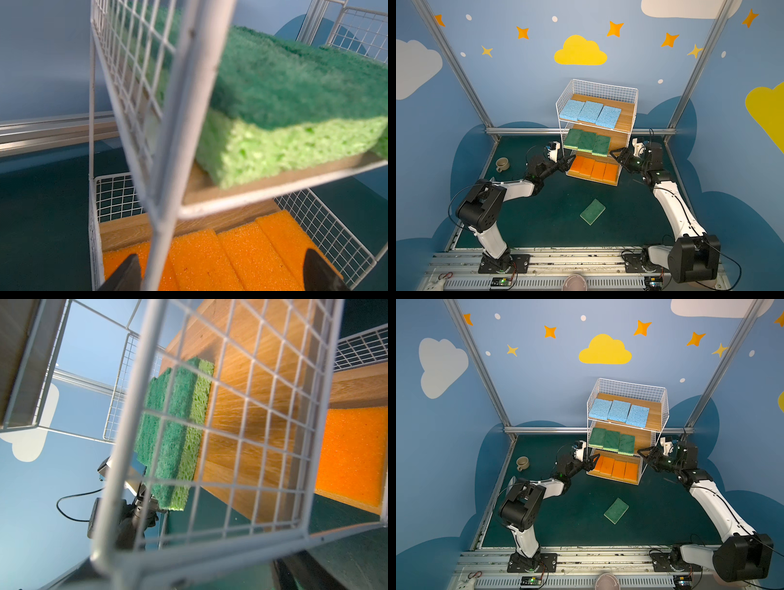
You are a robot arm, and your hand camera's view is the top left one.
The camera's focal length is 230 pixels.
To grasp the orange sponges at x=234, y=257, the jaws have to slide right.
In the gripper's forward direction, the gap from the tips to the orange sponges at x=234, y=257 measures 0.116 m.
